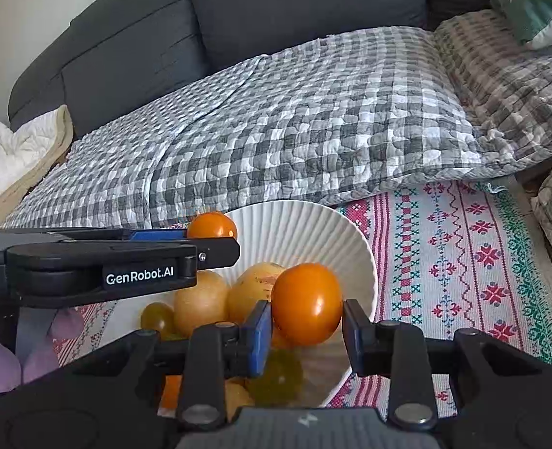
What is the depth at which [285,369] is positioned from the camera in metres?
0.161

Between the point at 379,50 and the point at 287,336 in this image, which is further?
the point at 379,50

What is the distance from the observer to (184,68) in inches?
34.32

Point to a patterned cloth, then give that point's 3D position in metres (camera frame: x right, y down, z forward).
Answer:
(455,264), at (0.117, 0.026, 0.215)

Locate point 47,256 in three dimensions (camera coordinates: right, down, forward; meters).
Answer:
(-0.080, 0.011, 0.108)

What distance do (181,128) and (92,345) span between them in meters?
0.308

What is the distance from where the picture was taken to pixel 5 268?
0.362 feet

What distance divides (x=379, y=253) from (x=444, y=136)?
114mm

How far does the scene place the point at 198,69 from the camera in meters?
0.874

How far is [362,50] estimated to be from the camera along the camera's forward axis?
1.757 ft

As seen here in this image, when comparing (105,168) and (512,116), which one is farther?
(105,168)

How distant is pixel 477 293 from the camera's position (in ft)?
0.638

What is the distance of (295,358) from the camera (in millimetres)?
165

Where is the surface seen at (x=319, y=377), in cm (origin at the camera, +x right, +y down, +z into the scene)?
(2.0, 7.5, 16.4)

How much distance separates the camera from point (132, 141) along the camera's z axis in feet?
1.906

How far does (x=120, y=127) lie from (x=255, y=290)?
802 millimetres

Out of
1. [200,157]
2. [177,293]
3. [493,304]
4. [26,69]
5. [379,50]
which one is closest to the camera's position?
[493,304]

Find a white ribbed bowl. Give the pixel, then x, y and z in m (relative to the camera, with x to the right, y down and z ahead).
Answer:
(309, 230), at (0.024, 0.004, 0.259)

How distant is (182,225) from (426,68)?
37.2 centimetres
